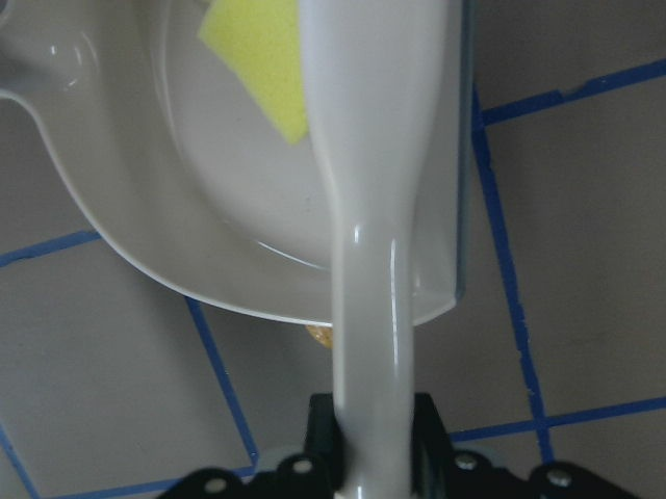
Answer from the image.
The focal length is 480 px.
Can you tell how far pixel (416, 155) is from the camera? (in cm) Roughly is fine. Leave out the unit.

13

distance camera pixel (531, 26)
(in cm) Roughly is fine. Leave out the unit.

30

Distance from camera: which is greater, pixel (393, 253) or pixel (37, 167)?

pixel (37, 167)

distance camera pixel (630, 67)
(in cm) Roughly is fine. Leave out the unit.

30

